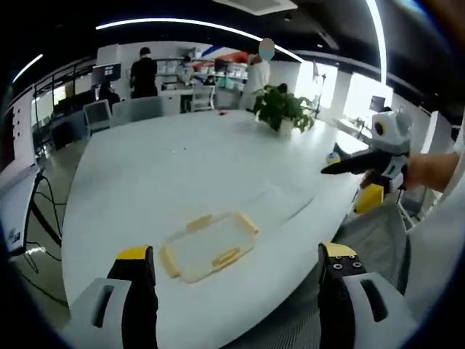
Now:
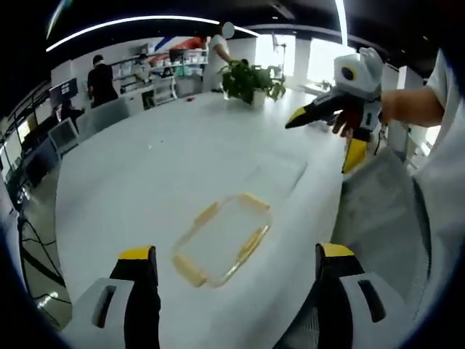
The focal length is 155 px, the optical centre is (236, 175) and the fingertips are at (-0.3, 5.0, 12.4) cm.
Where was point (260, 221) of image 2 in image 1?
[245, 242]
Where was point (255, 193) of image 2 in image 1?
[250, 216]
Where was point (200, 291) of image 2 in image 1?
[174, 283]
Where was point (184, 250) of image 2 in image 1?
[172, 247]
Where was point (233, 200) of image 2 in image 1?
[229, 217]
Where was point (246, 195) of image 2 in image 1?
[240, 215]
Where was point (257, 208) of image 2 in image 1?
[247, 230]
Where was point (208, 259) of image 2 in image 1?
[189, 259]
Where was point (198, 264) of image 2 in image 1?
[179, 261]
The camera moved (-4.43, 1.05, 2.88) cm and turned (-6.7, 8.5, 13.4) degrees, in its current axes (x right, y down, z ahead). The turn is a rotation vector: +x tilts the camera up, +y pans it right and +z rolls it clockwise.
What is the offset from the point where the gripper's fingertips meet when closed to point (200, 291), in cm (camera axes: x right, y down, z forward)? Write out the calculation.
Same point in image 1: (174, 283)
Lens distortion: too large to triangulate
Depth ~ 18.0 cm
Right of the camera ~ -5.5 cm
Down from the camera ~ 17.6 cm
From the fingertips = (right, down, depth) - fingertips = (-5.5, 17.6, 18.0) - (-0.3, 5.0, 12.4) = (-5.2, 12.6, 5.6) cm
Is that point where the fingertips would close? no
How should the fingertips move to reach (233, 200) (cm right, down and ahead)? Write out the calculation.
Same point in image 1: (229, 217)
Lens distortion: small
With the camera's turn undone = (229, 217) rotated by (6.7, -8.5, -13.4) degrees = (214, 202)
Shift in x = 214 - 233 = -19 px
Pixels from centre = 214 - 236 = -22 px
Depth = (focal length * move right - pixels from centre * move ahead) / shift = (155 * (-4.43) - (-22) * 2.88) / (-19) = (-686.65 - (-63.36)) / (-19) = -623.29 / (-19) = 32.8 cm
Right of the camera = (x - centre x) * depth / focal length = (233 - 236) * 32.8 / 155 = -0.6 cm
Down from the camera = (y - centre y) * depth / focal length = (200 - 175) * 32.8 / 155 = 5.3 cm
From the fingertips = (right, down, depth) - fingertips = (-0.6, 5.3, 32.8) - (-0.3, 5.0, 12.4) = (-0.3, 0.3, 20.4) cm
Is that point where the fingertips would close? no
